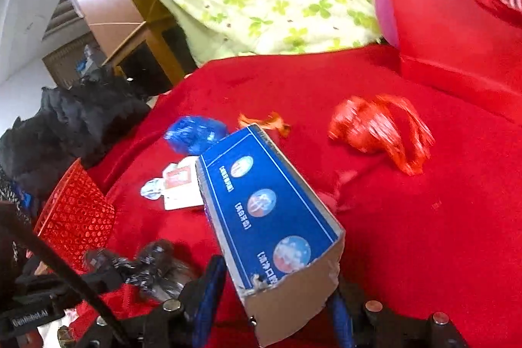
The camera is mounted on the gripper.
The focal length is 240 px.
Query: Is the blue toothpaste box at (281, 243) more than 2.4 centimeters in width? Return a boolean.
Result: True
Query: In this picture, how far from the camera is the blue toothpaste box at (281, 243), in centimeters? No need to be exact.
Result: 8 centimeters
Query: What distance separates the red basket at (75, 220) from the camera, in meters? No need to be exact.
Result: 0.30 meters
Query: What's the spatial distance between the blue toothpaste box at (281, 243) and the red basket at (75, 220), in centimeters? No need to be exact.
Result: 41 centimeters
